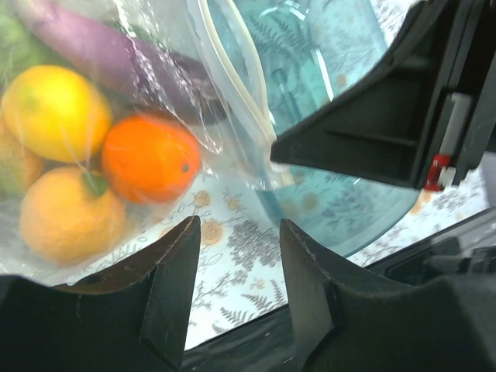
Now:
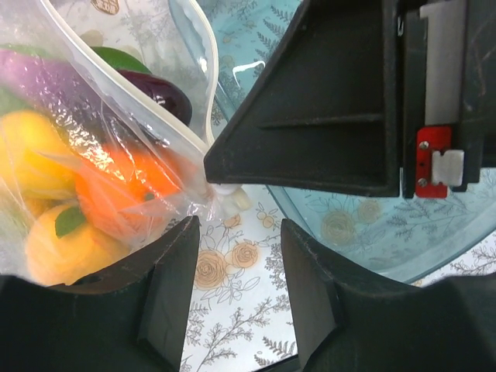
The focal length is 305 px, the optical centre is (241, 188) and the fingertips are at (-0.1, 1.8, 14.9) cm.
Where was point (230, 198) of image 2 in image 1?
[279, 176]
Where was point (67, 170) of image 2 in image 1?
[98, 135]
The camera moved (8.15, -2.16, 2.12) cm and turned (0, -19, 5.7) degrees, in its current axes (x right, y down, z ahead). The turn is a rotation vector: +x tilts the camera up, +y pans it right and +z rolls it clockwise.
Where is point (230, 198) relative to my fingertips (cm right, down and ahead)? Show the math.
In image 1: (279, 176)
Lens distortion: small
Without the rotation = (279, 176) rotated by (0, 19, -5.7) degrees = (389, 165)
Parallax in x = 389 - 230 = 159 px
Pixels from centre = 389 - 241 = 148 px
Depth = (focal length * move right - pixels from centre * move ahead) / parallax = (305 * 8.15 - 148 * 2.12) / 159 = (2485.75 - 313.76) / 159 = 2171.99 / 159 = 13.7 cm
Right of the camera = (x - centre x) * depth / focal length = (230 - 241) * 13.7 / 305 = -0.5 cm
Down from the camera = (y - centre y) * depth / focal length = (198 - 188) * 13.7 / 305 = 0.4 cm
From the fingertips = (right, down, depth) - fingertips = (-0.5, 0.4, 13.7) - (-0.1, 1.8, 14.9) = (-0.4, -1.4, -1.2) cm
Between the fingers? no
